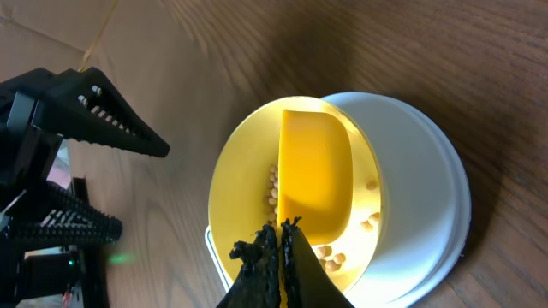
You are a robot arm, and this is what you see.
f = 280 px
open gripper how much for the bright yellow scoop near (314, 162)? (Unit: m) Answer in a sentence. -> A gripper closing on the bright yellow scoop near (314, 162) needs an opening of about 0.032 m.
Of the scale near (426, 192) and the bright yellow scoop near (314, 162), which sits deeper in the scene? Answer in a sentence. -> Checking the scale near (426, 192) against the bright yellow scoop near (314, 162), the farther from the camera turns out to be the scale.
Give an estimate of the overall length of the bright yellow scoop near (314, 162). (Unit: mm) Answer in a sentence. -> A ruler laid along the bright yellow scoop near (314, 162) would read about 57 mm.
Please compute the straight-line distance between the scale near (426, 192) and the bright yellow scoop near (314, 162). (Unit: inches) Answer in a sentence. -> The 3D distance between the scale near (426, 192) and the bright yellow scoop near (314, 162) comes to 3.0 in.
